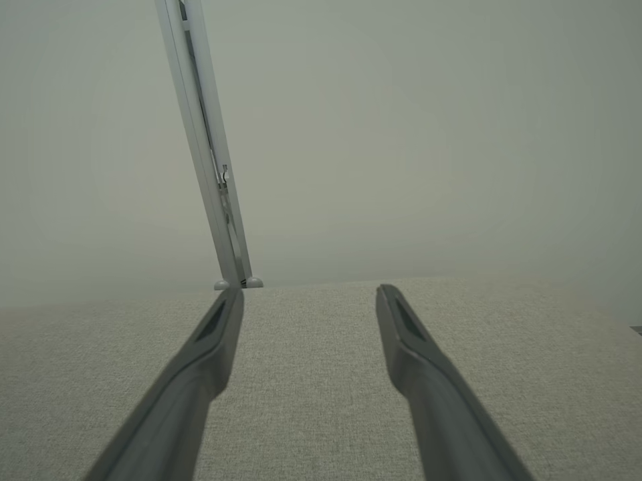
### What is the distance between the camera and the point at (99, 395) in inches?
11.0

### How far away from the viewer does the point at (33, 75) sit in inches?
24.4

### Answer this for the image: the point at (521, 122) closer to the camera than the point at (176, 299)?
no

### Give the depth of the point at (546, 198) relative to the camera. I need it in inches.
27.1

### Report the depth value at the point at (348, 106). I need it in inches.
25.2

